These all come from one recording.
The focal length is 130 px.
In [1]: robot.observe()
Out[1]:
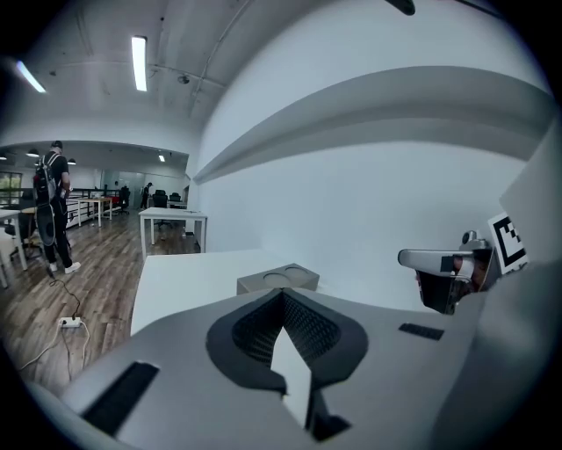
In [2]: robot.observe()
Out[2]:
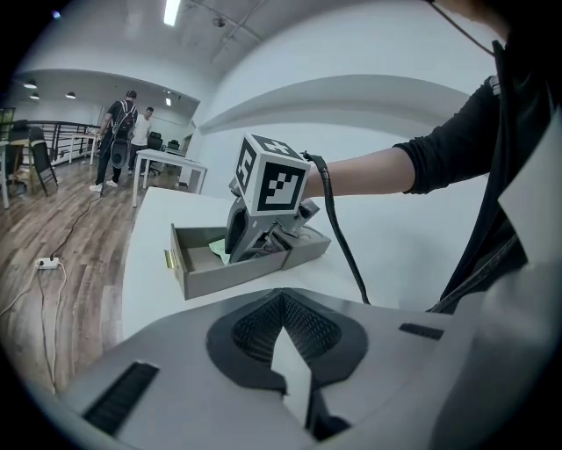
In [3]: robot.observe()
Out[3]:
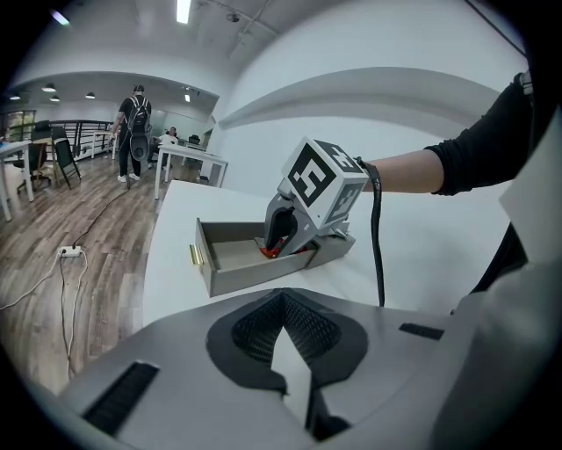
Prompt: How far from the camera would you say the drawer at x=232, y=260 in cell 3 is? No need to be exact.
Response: 22 centimeters.

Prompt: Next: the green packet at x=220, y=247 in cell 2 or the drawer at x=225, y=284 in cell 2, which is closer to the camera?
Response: The drawer.

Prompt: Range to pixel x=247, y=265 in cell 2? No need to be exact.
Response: 20 centimeters.

